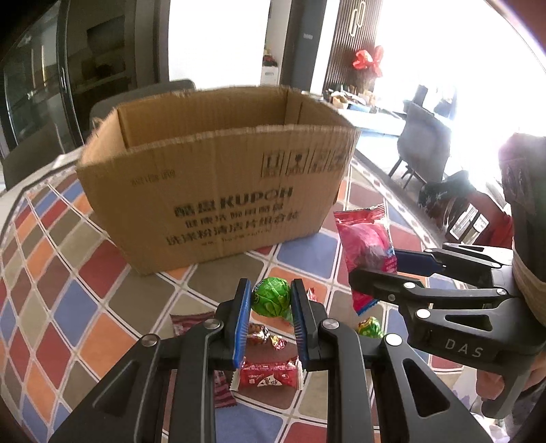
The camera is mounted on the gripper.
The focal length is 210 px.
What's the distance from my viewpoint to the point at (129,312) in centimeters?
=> roughly 17.7 cm
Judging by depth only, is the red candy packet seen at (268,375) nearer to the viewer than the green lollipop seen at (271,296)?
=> no
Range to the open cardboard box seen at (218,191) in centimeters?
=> roughly 15.6 cm
